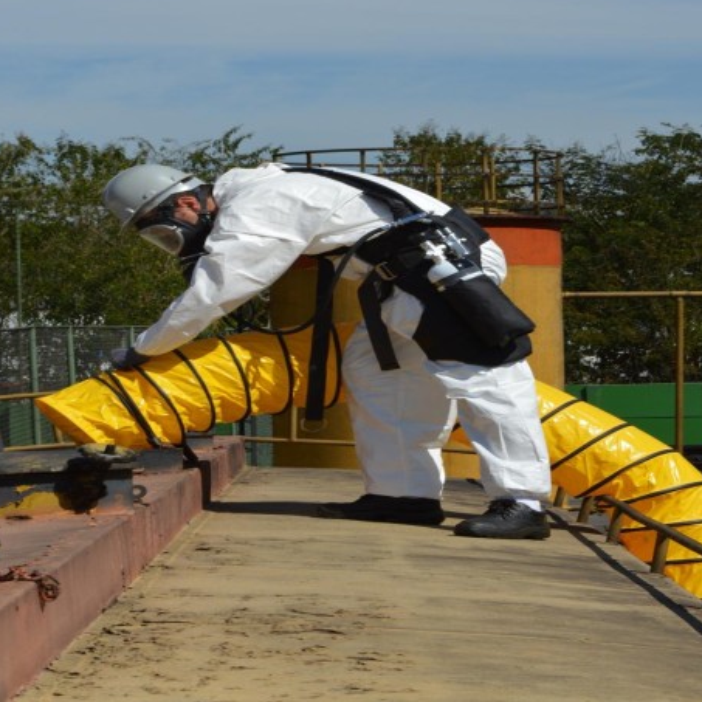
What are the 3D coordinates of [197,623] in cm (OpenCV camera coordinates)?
(-36, 64, 456)

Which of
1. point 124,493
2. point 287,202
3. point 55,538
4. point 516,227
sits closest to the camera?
point 55,538

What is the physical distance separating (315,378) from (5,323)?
27.9 metres

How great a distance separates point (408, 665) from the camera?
161 inches

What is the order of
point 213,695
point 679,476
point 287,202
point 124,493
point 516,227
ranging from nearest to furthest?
point 213,695 < point 124,493 < point 287,202 < point 679,476 < point 516,227

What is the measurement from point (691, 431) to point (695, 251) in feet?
27.7

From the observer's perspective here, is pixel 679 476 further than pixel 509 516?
Yes

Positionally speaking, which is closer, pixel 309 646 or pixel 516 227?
pixel 309 646

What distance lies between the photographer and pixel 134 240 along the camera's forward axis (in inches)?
1399

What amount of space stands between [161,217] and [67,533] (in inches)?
106

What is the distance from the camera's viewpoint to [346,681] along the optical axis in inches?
153

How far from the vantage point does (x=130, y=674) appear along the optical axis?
3.86 metres

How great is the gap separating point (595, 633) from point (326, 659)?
0.96 metres

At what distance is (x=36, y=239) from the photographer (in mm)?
35967

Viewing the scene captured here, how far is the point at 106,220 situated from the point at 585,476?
28255 mm

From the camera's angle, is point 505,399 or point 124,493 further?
point 505,399

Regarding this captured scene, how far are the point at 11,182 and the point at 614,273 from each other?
558 inches

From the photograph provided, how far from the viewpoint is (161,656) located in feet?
13.4

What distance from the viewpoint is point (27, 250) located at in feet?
117

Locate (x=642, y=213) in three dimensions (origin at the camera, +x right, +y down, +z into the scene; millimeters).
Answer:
(6716, -3179, 44598)

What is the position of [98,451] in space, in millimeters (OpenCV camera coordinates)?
(-743, 296, 5691)

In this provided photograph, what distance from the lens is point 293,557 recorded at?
20.0ft

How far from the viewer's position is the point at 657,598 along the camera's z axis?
19.1 feet
